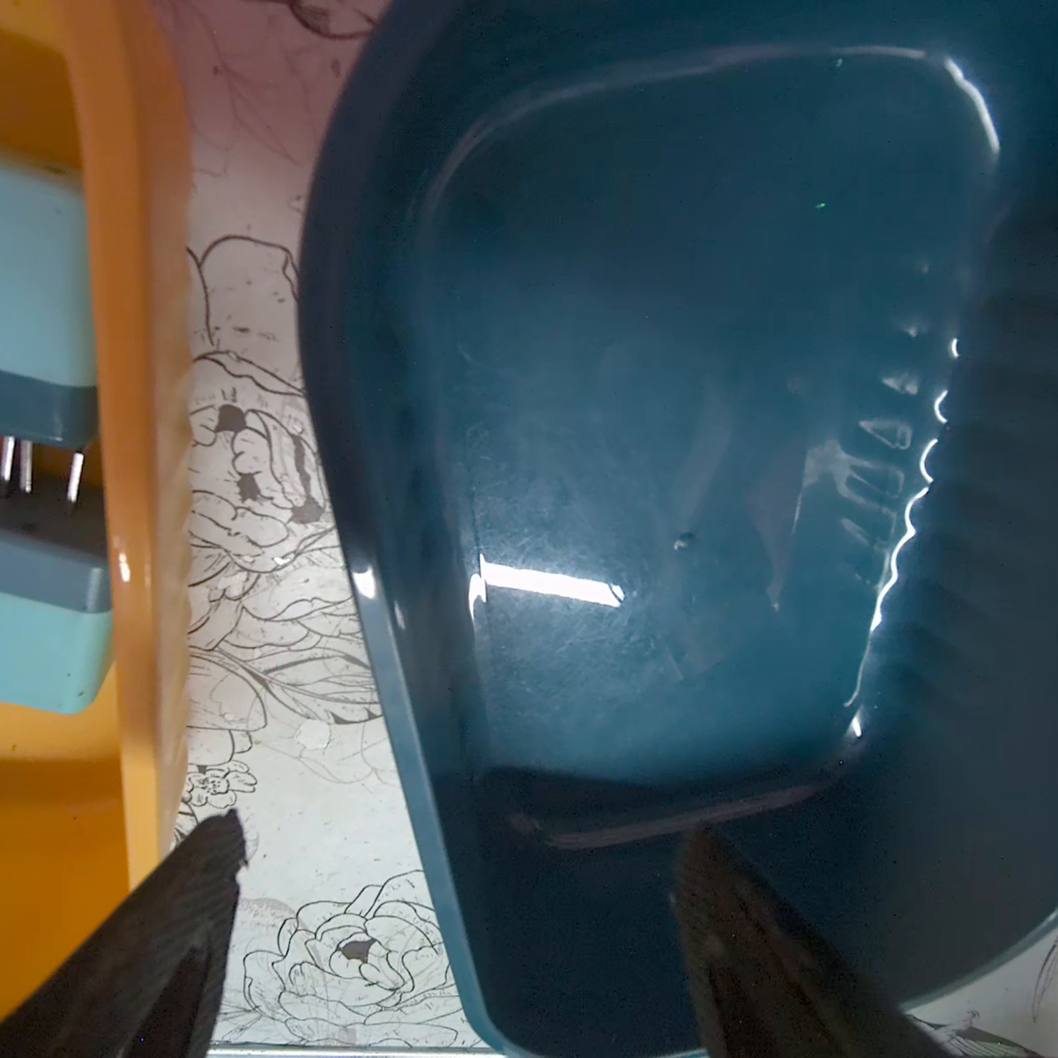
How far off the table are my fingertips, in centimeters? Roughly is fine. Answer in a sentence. The tool tip's height over the table is 8 cm.
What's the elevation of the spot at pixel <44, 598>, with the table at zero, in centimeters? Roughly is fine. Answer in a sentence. Measured up from the table, the spot at pixel <44, 598> is at 3 cm.
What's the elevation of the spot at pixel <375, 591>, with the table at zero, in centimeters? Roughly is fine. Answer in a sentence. The spot at pixel <375, 591> is 7 cm above the table.
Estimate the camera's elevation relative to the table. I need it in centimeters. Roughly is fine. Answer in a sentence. The lens's height over the table is 14 cm.
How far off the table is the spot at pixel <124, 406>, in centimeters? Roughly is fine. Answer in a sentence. The spot at pixel <124, 406> is 6 cm above the table.
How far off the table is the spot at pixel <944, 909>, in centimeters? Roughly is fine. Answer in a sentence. Measured up from the table, the spot at pixel <944, 909> is at 5 cm.
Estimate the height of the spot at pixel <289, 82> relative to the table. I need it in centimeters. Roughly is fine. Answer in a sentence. Relative to the table, the height of the spot at pixel <289, 82> is 0 cm.
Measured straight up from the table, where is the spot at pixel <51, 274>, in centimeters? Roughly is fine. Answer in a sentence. Relative to the table, the height of the spot at pixel <51, 274> is 3 cm.
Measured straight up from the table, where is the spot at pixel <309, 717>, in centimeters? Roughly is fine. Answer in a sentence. Measured up from the table, the spot at pixel <309, 717> is at 0 cm.
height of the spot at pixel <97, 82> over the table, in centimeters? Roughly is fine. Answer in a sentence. Relative to the table, the height of the spot at pixel <97, 82> is 6 cm.
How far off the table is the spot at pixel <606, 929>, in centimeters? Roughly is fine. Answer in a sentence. Relative to the table, the height of the spot at pixel <606, 929> is 4 cm.
